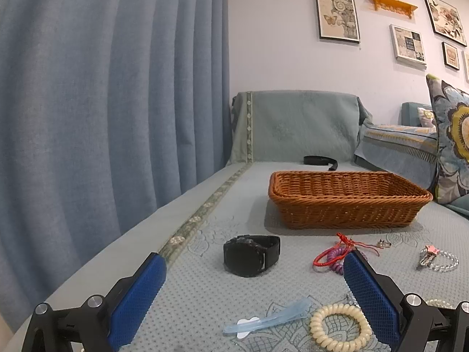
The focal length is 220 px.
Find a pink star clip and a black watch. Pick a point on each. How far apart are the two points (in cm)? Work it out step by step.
Pink star clip: pixel (431, 250), depth ~ 22.4 cm
Black watch: pixel (252, 254), depth ~ 23.7 cm
Gap in the image plane ~ 24.4 cm
Depth gap = 23.7 - 22.4 = 1.3 cm
Straight-line distance = sqrt(gap in the image plane**2 + depth gap**2) = sqrt(24.4**2 + 1.3**2) = 24.4 cm
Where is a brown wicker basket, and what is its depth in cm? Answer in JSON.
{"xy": [346, 202], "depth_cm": 30.0}
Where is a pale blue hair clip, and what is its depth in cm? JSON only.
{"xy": [268, 320], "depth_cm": 17.4}
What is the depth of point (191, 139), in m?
0.85
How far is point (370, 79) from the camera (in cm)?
128.1
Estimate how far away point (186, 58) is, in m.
0.74
